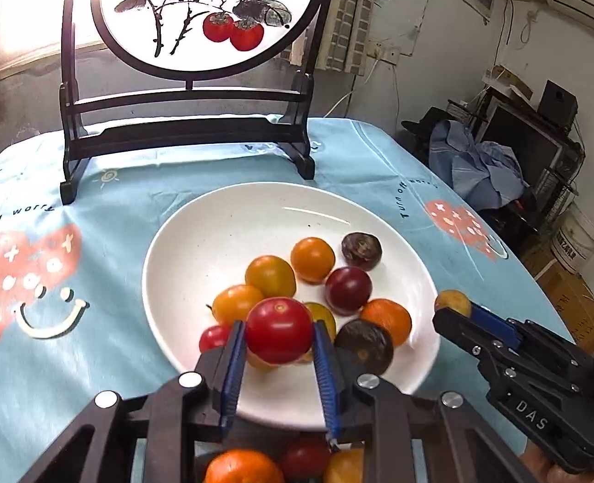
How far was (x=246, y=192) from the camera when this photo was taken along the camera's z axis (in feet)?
0.98

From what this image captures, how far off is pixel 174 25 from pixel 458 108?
1.39 metres

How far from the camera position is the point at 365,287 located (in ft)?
0.73

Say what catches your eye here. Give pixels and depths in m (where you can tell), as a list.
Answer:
- white plate (205,240): 0.256 m
- round painted screen (205,14)
- tablecloth (25,377)
- dark plum-coloured fruit (348,288): 0.218 m

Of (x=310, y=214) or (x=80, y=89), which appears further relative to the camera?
(x=80, y=89)

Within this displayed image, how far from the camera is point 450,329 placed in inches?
5.95

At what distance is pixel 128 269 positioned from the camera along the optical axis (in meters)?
0.22

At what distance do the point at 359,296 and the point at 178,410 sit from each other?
0.18m

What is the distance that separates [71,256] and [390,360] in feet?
0.97

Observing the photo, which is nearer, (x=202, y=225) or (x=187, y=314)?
(x=187, y=314)

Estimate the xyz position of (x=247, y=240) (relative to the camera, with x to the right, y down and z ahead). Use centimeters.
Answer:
(-4.9, -0.1, 27.8)

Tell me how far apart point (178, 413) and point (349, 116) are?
122.8cm

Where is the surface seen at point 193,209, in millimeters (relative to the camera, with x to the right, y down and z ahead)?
(-98, -31, 256)

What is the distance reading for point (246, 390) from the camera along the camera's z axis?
16.3 centimetres

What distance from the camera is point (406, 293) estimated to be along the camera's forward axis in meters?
0.26

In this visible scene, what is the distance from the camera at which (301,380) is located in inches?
7.19

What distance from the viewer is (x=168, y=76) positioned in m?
0.30

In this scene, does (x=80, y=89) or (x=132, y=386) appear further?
(x=80, y=89)
